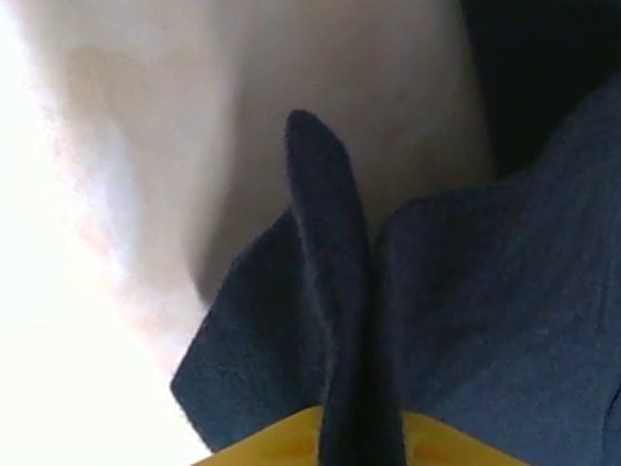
Relative to the camera, is point (x=405, y=43) nearer than point (x=464, y=186)? True or false? True.
How far is point (x=501, y=236) from where the picture was taken in millimeters? Reply in plain English. 132 mm from the camera.
From the camera's point of view, is point (x=219, y=367) more than 62 mm away? True or false? True.
Point (x=491, y=112): less than 200 mm from camera? True or false? True.
Work out how much farther point (x=112, y=453) lies from the camera than point (x=66, y=117) does. Give it in millimeters. Reply in plain English. 45 mm, approximately.
